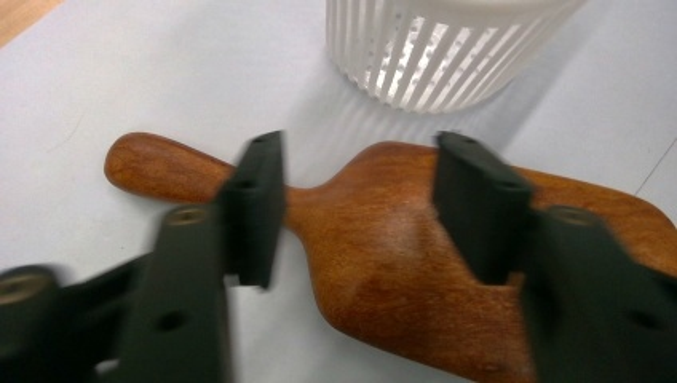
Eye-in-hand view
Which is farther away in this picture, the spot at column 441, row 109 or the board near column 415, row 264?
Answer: the spot at column 441, row 109
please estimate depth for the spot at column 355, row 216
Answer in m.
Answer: approx. 0.131m
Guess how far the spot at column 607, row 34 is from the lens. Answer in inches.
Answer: approx. 7.7in
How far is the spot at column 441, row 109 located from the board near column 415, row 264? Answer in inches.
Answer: approx. 3.3in
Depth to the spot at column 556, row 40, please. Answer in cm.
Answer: approx. 19.4cm
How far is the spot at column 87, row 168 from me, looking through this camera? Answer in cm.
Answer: approx. 17.2cm
